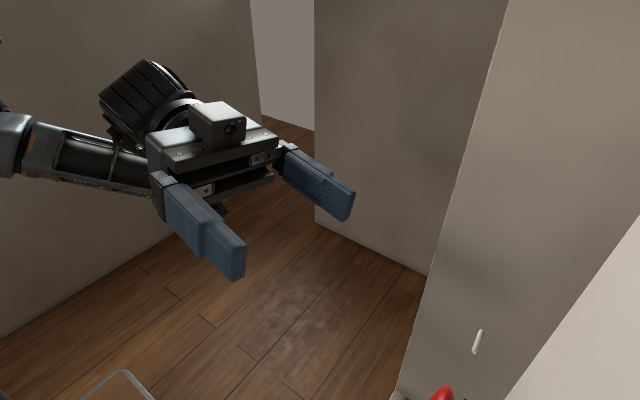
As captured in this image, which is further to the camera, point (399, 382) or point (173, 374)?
point (173, 374)

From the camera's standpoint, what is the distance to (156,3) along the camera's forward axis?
1590 millimetres

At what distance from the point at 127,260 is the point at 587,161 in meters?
2.20

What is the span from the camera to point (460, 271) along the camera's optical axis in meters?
0.31

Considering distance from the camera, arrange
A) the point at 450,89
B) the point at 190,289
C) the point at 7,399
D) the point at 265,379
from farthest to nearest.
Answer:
the point at 190,289, the point at 265,379, the point at 450,89, the point at 7,399

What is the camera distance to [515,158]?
23.8 centimetres

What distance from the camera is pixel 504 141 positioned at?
237mm

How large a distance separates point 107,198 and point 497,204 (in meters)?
1.92

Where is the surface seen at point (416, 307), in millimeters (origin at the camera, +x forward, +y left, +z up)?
(1719, -493, -550)

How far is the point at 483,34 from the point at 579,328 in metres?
1.32

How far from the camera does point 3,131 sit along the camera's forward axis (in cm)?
50.5

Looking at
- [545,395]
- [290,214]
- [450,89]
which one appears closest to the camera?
[545,395]

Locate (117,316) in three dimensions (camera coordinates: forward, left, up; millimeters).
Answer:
(1665, 1003, -577)

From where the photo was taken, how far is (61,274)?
1681 mm

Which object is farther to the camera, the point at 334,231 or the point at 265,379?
the point at 334,231

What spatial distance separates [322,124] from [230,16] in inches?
33.33

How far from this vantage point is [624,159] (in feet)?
0.66

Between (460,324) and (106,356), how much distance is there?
1.69 metres

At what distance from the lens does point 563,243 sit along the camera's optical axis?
246 mm

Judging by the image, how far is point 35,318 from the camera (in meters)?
1.65

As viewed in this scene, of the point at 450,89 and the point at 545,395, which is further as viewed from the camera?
the point at 450,89

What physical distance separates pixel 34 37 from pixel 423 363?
5.598 feet

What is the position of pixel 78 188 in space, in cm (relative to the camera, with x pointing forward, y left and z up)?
(160.2, 115.1, 5.5)
